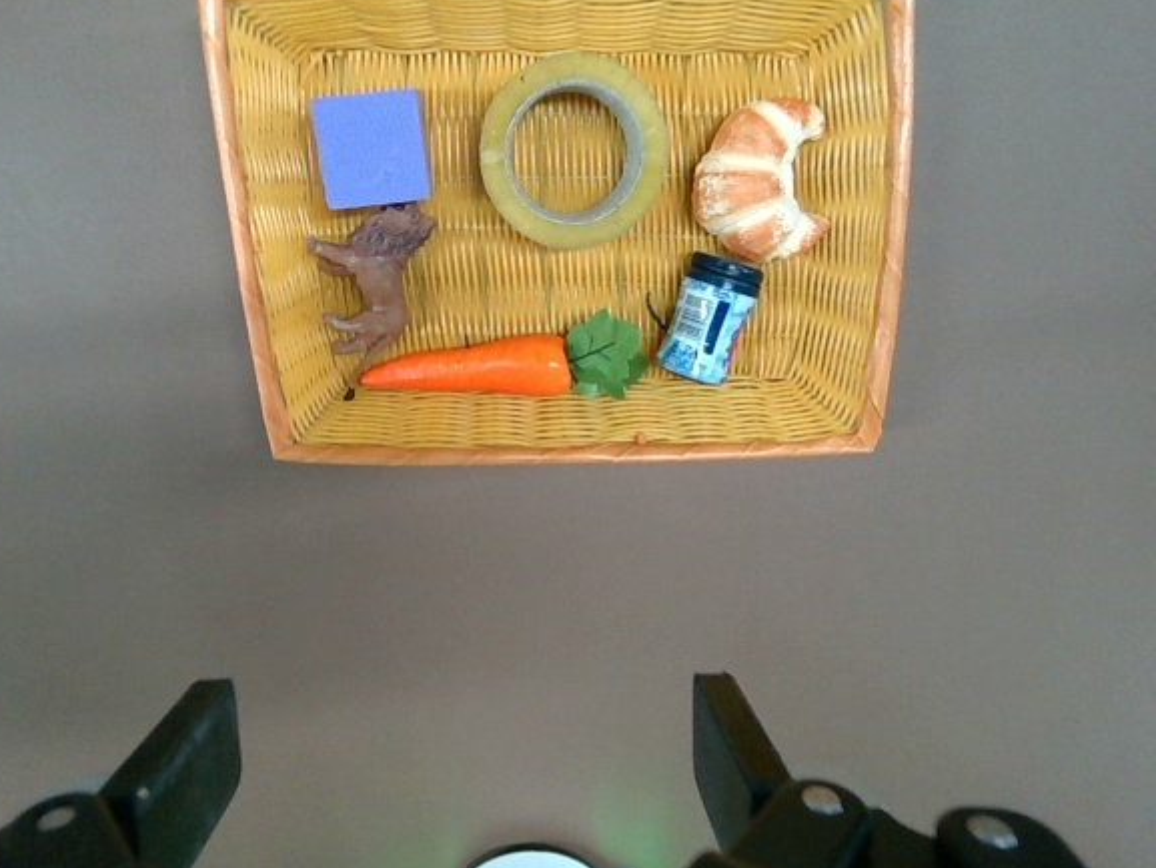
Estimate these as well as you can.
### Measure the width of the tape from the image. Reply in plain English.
For the tape, the width is 0.113 m.

